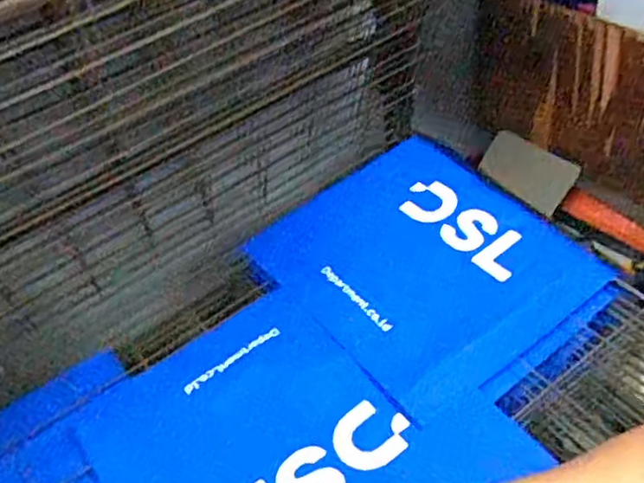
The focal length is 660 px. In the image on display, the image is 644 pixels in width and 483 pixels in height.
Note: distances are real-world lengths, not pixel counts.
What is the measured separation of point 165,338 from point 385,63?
58.0 cm

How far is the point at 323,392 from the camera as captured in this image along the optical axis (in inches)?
34.70

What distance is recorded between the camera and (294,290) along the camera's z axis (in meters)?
1.010

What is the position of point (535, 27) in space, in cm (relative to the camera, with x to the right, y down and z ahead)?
(35.8, -36.0, 111.6)

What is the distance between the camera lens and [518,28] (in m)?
1.106

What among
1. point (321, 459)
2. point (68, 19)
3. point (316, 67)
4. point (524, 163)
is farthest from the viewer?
point (524, 163)

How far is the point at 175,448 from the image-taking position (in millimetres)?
880

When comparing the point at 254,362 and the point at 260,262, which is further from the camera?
the point at 260,262

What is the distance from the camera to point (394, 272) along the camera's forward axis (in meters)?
0.994

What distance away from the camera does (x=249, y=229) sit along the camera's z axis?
1.147 meters

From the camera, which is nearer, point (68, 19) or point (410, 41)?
point (68, 19)

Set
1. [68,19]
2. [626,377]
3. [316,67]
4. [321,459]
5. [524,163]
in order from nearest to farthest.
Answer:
[68,19] < [321,459] < [626,377] < [316,67] < [524,163]

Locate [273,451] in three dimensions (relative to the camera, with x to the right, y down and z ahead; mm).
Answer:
(-62, 265, 838)

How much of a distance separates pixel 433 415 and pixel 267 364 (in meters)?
0.240

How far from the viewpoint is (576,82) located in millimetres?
1194

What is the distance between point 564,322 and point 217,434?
0.499 meters

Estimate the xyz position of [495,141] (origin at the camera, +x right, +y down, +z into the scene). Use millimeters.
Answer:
(348, -201, 1334)

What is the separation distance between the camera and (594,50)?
1.138m

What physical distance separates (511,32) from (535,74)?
0.371ft

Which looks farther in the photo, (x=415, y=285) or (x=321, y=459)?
(x=415, y=285)

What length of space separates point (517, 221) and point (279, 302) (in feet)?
1.317

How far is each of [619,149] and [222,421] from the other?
0.870 m

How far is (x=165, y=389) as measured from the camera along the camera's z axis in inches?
37.59
